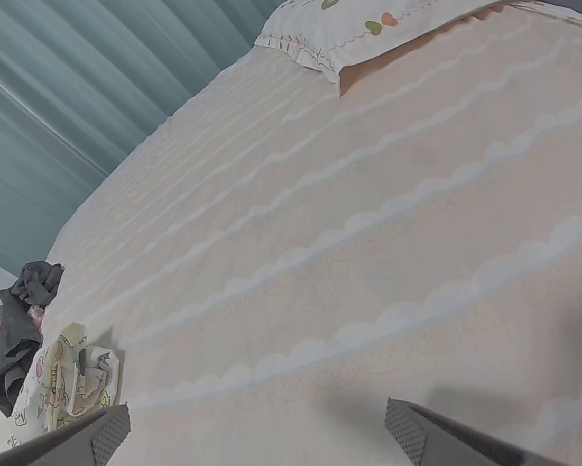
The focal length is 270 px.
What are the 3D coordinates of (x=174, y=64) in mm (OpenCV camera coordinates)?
(-579, -907, 1264)

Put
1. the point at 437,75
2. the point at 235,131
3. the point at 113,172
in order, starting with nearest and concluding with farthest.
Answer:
1. the point at 437,75
2. the point at 235,131
3. the point at 113,172

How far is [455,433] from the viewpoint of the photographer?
0.056 m

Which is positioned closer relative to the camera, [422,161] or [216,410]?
[216,410]

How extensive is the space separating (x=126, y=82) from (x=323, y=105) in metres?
1.435

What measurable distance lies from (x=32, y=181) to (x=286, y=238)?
2.112 meters

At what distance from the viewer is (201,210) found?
0.352 m

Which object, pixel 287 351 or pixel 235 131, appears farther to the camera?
pixel 235 131

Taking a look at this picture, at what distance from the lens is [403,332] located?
138 millimetres

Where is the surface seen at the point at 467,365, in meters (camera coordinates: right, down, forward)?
(0.087, 0.059, 0.112)

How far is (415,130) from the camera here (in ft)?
0.766

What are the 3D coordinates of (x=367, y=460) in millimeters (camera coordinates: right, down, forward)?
(41, 107, 104)

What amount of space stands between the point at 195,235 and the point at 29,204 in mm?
2114

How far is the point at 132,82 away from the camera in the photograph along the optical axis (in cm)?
125.2

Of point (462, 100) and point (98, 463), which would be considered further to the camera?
point (462, 100)

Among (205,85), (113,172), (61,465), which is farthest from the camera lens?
(205,85)

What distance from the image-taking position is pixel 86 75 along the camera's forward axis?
114.1 cm

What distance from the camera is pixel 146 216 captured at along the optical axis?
464 mm

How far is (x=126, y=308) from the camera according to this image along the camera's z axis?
308 mm

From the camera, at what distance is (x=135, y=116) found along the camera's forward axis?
1372 mm

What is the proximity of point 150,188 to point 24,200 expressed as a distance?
181.9 centimetres

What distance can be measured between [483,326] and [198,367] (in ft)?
0.644

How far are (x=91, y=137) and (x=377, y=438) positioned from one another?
73.87 inches
